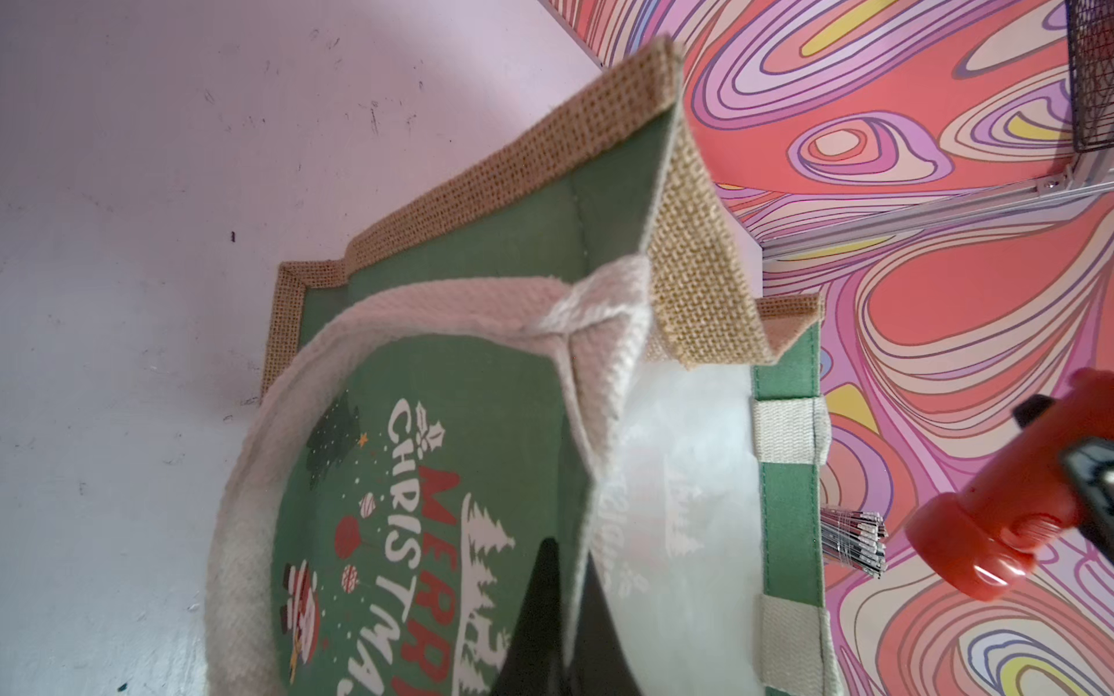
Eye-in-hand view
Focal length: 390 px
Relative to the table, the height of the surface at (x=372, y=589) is 129 mm.
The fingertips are 198 mm off the table.
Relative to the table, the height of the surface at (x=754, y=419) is 184 mm.
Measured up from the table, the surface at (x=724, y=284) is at 230 mm.
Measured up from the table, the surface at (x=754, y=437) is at 183 mm.
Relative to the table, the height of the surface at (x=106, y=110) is 0 mm.
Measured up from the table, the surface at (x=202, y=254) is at 0 mm.
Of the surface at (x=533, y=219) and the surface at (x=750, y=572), the surface at (x=533, y=219) is higher.
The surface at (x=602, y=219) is 223 mm above the table.
